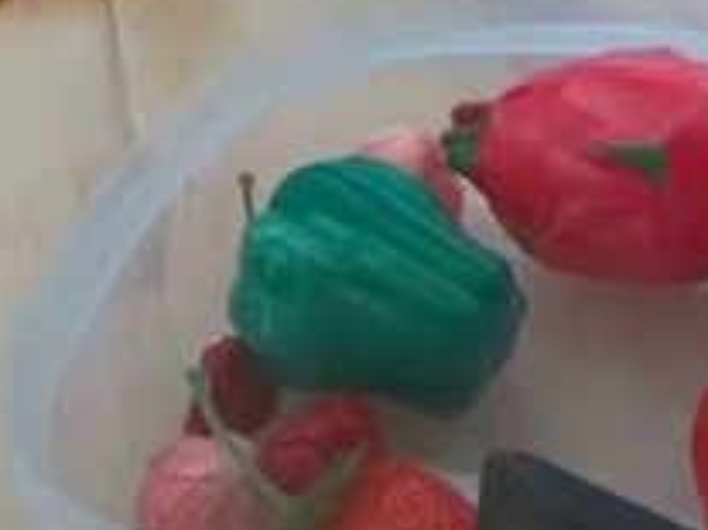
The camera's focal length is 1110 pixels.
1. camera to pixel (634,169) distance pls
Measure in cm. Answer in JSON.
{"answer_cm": 22.6}
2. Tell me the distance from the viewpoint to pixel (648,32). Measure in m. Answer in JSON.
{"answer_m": 0.261}
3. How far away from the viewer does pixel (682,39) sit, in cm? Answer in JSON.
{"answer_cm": 25.8}
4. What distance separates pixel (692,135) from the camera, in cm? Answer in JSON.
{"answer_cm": 22.5}
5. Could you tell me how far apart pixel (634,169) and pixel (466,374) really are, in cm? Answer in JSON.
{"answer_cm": 5.2}
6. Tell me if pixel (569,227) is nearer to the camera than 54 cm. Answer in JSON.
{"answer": true}
